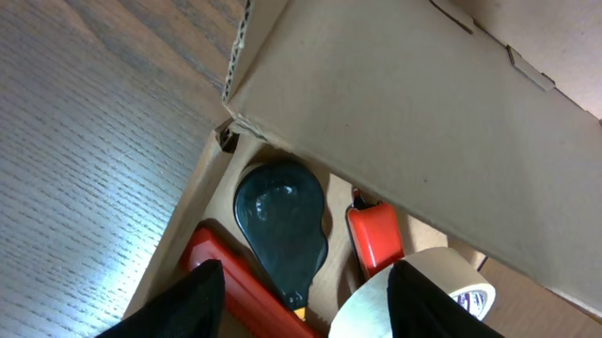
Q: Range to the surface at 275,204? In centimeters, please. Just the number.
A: 16.1
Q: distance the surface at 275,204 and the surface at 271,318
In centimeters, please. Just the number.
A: 7.1
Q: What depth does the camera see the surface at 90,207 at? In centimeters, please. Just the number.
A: 15.2
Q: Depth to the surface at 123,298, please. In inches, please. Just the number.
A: 6.5
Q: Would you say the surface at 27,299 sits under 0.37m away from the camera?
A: yes
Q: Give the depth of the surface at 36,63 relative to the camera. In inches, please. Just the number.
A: 5.3
